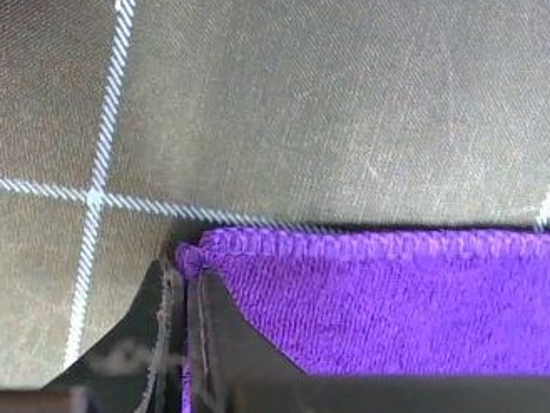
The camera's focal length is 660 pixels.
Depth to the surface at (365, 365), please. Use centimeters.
approximately 17.1 cm

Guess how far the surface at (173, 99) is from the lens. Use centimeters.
approximately 13.6 cm

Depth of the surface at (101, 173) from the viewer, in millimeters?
approximately 139 mm

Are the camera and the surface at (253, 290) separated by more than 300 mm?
no

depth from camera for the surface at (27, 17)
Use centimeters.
approximately 12.4 cm

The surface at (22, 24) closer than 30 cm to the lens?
yes

